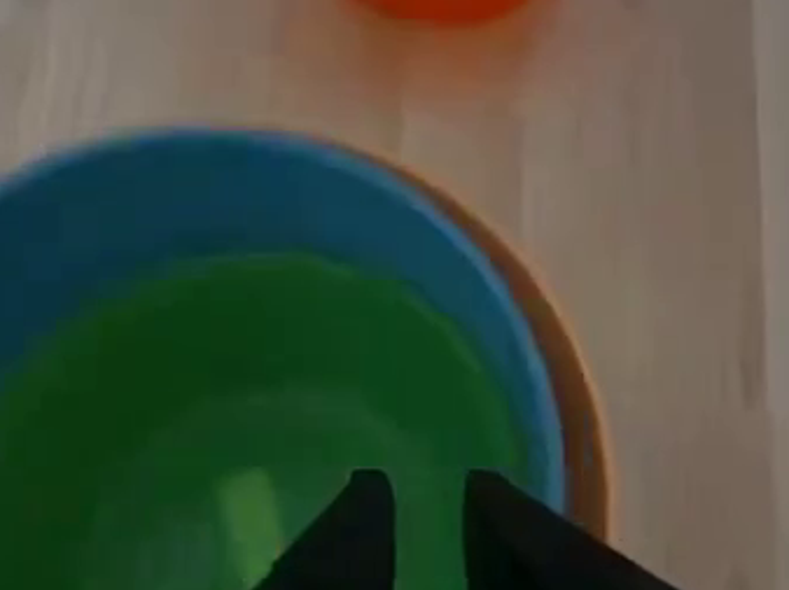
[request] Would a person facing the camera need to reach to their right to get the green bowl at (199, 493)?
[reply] yes
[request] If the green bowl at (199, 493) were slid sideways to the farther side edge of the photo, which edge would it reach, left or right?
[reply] right
